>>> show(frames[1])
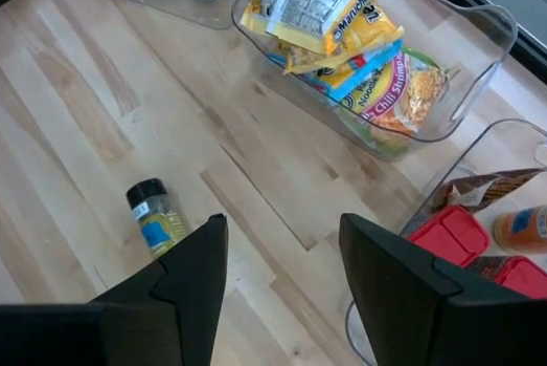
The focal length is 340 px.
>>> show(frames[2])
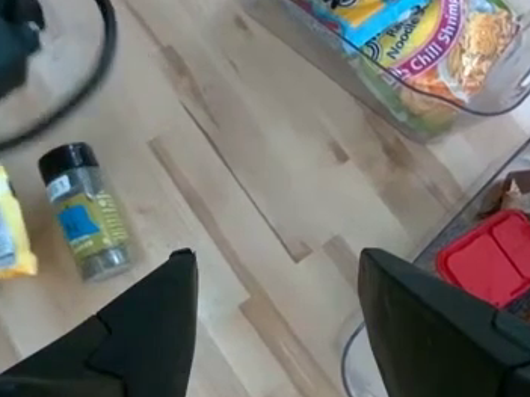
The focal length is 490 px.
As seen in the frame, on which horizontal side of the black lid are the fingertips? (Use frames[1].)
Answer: Right
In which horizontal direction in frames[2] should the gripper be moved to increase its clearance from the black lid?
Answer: Right
